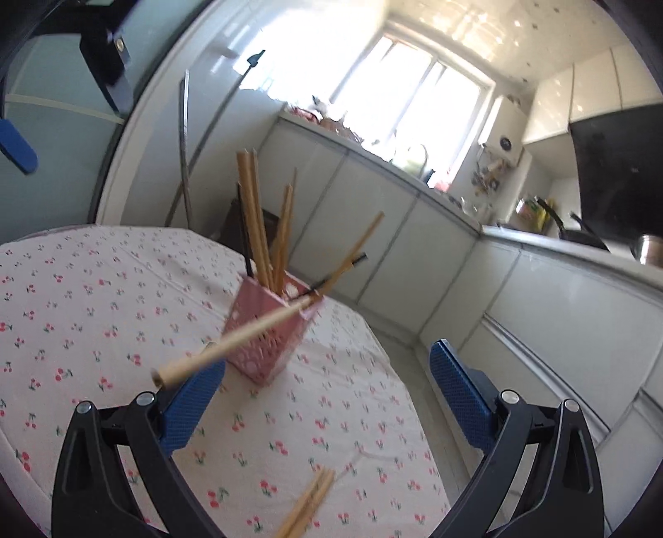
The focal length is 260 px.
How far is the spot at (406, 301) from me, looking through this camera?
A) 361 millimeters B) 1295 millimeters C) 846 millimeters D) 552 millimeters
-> B
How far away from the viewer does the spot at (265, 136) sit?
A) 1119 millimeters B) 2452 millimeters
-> A
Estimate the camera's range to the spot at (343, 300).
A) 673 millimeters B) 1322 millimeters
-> B
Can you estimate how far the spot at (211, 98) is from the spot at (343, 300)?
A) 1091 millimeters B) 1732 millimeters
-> A
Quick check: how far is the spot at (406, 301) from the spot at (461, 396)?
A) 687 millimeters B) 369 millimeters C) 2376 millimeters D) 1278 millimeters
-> D
